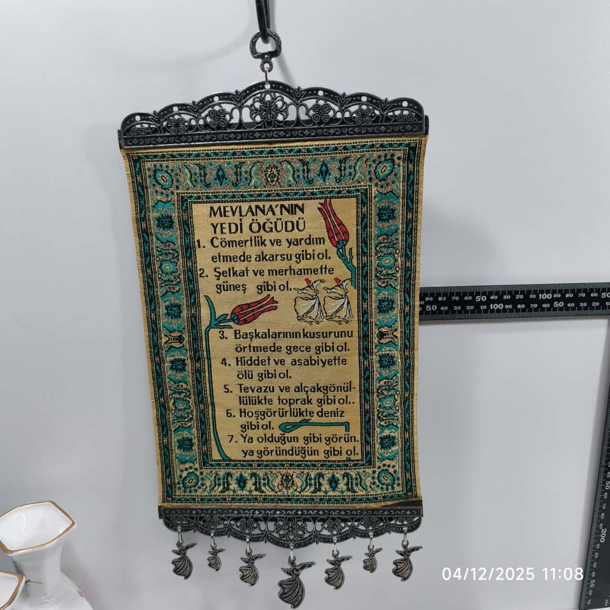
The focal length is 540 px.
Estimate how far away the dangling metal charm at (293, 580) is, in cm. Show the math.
Opposite edges: (293, 548), (278, 597)
Real size ≈ 3.7 cm
Size in pixels = √((293 − 278)² + (597 − 548)²) = 51 px
Distance from the camera = focal length × real size / size in pixels = 540 × 3.7 / 51 = 39.2 cm
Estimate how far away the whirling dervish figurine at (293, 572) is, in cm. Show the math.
Opposite edges: (294, 549), (279, 598)
Real size ≈ 3.7 cm
Size in pixels = √((294 − 279)² + (598 − 549)²) = 51 px
Distance from the camera = focal length × real size / size in pixels = 540 × 3.7 / 51 = 39.2 cm
